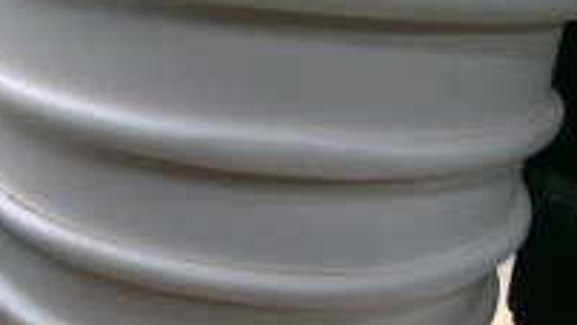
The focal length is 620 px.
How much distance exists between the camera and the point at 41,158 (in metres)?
0.06

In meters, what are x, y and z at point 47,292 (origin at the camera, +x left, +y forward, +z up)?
(0.026, 0.063, -0.014)

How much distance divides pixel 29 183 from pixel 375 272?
0.04m

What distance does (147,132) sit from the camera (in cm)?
5.2

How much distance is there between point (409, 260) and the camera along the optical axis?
64 mm

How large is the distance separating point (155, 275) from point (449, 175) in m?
0.03

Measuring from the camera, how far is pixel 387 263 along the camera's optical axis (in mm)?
62

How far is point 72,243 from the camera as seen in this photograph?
5.8 centimetres

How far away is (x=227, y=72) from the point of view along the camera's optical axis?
5.2 cm

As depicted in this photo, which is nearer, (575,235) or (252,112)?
(252,112)

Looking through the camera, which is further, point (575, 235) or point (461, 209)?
point (575, 235)

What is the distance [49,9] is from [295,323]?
3.8 cm

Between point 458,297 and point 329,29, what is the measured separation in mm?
36

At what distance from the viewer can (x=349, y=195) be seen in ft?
0.19

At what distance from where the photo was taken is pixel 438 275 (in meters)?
0.07

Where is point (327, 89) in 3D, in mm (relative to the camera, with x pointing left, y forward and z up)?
(-3, 54, 6)

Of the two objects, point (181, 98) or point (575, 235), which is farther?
point (575, 235)

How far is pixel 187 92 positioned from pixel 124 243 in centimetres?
1.6

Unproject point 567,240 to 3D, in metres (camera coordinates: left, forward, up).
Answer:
(-0.038, 0.093, -0.011)

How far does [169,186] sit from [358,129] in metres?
0.02

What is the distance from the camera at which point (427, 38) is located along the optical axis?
5.5 centimetres
